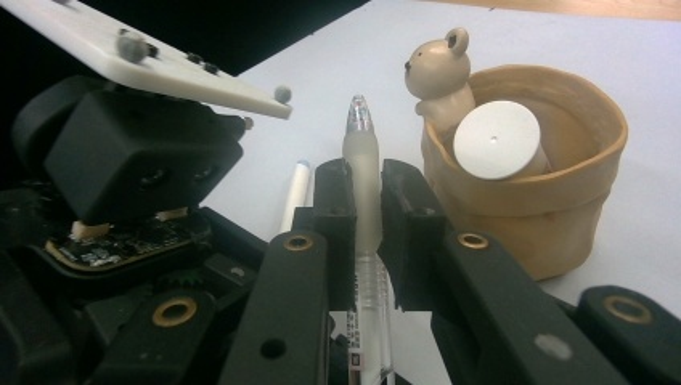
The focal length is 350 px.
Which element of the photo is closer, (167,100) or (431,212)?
(431,212)

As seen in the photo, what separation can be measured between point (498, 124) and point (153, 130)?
105 mm

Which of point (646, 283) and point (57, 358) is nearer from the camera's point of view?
point (57, 358)

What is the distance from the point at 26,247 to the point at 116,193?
2.4 centimetres

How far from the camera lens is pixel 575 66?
0.27 m

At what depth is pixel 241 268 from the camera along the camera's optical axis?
0.12 m

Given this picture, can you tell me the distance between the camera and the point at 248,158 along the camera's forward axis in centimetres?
30.8

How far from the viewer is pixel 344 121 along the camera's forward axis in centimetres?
30.9

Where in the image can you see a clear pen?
[362,161]

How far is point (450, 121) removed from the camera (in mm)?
143

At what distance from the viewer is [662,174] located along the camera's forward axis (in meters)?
0.19

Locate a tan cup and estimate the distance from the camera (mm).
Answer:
(545,185), 111 mm

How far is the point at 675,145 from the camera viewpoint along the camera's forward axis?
197mm

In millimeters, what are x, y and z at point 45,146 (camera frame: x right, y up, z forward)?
(-73, 11, 86)

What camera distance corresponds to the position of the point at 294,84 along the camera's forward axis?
1.282 feet

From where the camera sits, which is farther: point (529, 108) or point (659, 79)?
point (659, 79)

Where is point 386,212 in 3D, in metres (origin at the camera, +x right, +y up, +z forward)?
(0.012, -0.005, 0.091)

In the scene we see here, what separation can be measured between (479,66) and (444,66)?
0.21m

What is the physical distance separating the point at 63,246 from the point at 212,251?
0.04m
